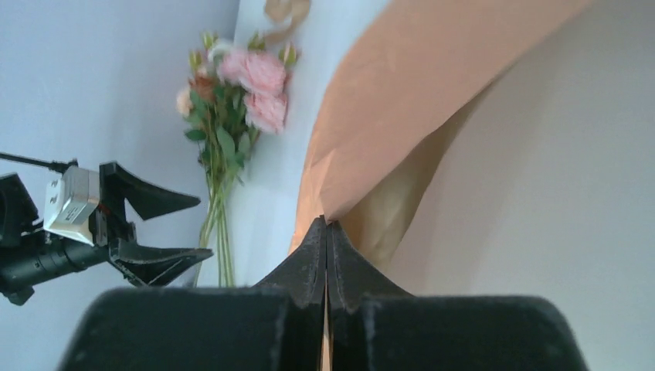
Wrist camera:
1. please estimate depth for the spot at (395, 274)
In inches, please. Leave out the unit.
13.9
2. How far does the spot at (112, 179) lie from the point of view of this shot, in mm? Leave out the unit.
381
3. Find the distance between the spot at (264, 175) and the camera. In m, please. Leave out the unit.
0.558
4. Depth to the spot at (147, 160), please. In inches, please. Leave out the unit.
26.3
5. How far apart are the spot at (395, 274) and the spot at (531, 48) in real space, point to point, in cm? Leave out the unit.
24.4
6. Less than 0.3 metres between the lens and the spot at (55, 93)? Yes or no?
no
